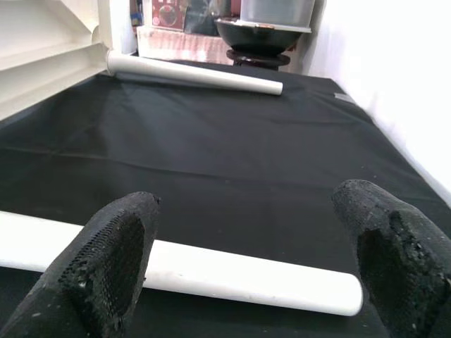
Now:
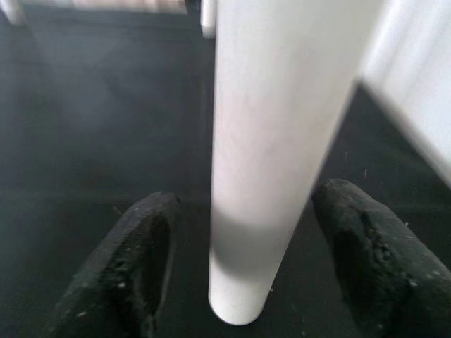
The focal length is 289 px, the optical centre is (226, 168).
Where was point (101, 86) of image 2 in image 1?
[213, 117]
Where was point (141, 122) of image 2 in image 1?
[245, 137]
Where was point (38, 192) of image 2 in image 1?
[206, 163]
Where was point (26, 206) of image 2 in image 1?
[203, 167]
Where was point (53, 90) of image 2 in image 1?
[187, 117]
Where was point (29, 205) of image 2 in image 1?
[204, 167]
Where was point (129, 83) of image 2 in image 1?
[229, 116]
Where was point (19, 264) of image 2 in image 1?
[212, 187]
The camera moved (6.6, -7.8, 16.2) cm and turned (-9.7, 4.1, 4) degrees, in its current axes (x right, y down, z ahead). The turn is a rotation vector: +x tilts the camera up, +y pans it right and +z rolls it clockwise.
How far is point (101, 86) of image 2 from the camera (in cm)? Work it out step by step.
Same point in image 1: (213, 117)
Lens distortion: small
With the camera's turn undone = (213, 117) rotated by (9.7, -4.1, -4) degrees = (186, 66)
Parallax in x = 186 - 101 = 85 px
Pixels from centre = 186 - 226 = -40 px
Depth = (focal length × move right - pixels from centre × move ahead) / parallax = (289 × 6.6 - (-40) × 16.2) / 85 = (1907.4 - (-648)) / 85 = 2555.4 / 85 = 30.1 cm
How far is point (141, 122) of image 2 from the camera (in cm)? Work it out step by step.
Same point in image 1: (245, 137)
Lens distortion: small
With the camera's turn undone = (245, 137) rotated by (9.7, -4.1, -4) degrees = (221, 86)
Parallax in x = 221 - 141 = 80 px
Pixels from centre = 221 - 226 = -5 px
Depth = (focal length × move right - pixels from centre × move ahead) / parallax = (289 × 6.6 - (-5) × 16.2) / 80 = (1907.4 - (-81)) / 80 = 1988.4 / 80 = 24.9 cm
